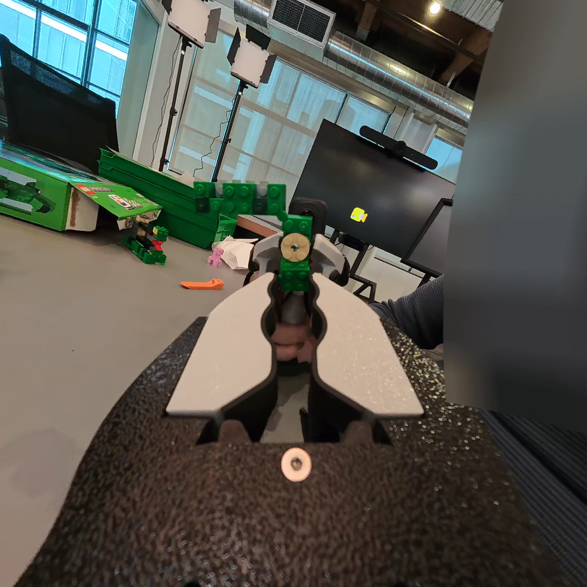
From the camera's point of view, which is nearer: the spot at [437, 137] or the spot at [47, 72]? Answer: For the spot at [437, 137] versus the spot at [47, 72], closer to the camera is the spot at [47, 72].
From the camera's point of view, which is nearer: the spot at [301, 70] or the spot at [403, 4]? Answer: For the spot at [301, 70] versus the spot at [403, 4], closer to the camera is the spot at [403, 4].
From the camera's point of view, which is nearer: the spot at [278, 262] or the spot at [68, 146]? Answer: For the spot at [278, 262] versus the spot at [68, 146], closer to the camera is the spot at [278, 262].
distance from camera to the spot at [423, 116]? No need to be exact. Answer: The spot at [423, 116] appears at a camera distance of 349 cm.
Could you tell me how far apart the spot at [68, 146] and the spot at [278, 262] really are? No need to be exact. Answer: The spot at [278, 262] lies at a distance from the spot at [68, 146] of about 143 cm.
What is the distance between the spot at [437, 137] and the spot at [47, 72], measured point to point? No need to be exact. Answer: The distance of the spot at [437, 137] from the spot at [47, 72] is about 444 cm.
What's the straight distance from the spot at [301, 70] over to the spot at [423, 116]? No need to be exact. Answer: The distance of the spot at [301, 70] from the spot at [423, 116] is about 189 cm.
